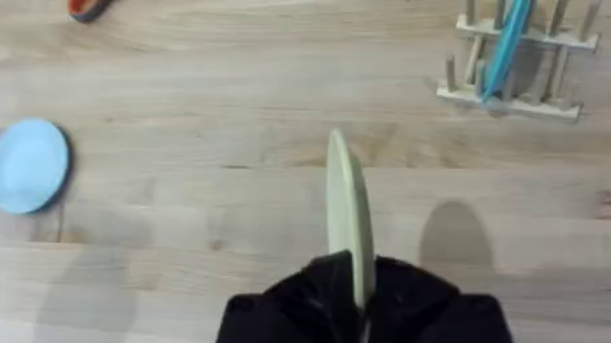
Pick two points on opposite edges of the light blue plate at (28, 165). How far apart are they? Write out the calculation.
Physical size ≈ 11.7 cm
Opposite edges: (30, 118), (30, 213)
Size in the image = 213 - 118 = 95 px
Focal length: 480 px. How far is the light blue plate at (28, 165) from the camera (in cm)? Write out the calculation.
Distance from the camera = focal length × physical size / size in the image = 480 × 11.7 / 95 = 59.1 cm
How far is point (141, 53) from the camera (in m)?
0.561
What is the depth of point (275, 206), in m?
0.492
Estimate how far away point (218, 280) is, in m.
0.494
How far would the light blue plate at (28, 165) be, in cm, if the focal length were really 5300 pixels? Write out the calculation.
Distance from the camera = focal length × physical size / size in the image = 5300 × 11.7 / 95 = 652.7 cm
